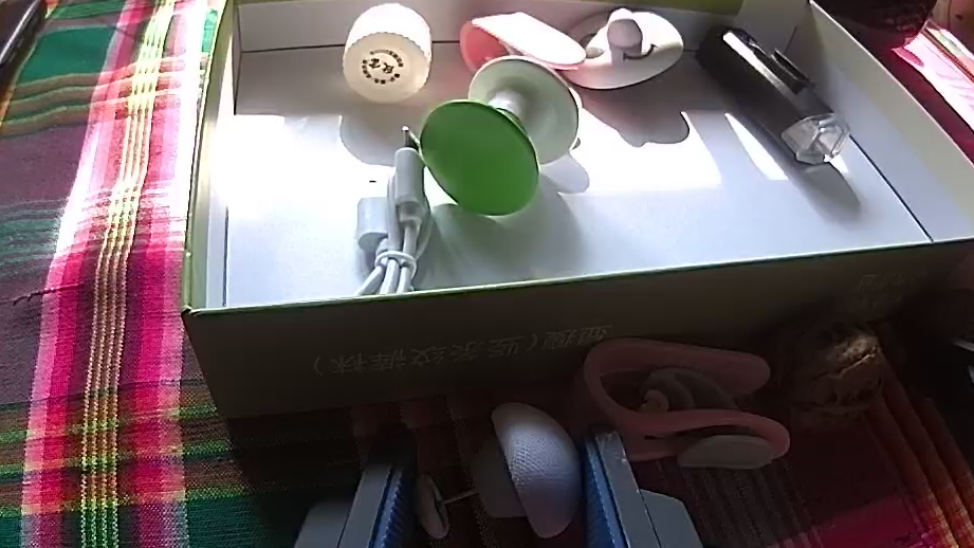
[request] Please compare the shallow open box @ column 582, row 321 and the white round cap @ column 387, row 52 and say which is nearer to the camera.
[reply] the shallow open box
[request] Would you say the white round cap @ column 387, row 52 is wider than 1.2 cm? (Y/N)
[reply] Y
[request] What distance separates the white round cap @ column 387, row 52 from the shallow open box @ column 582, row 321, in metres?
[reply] 0.108 m
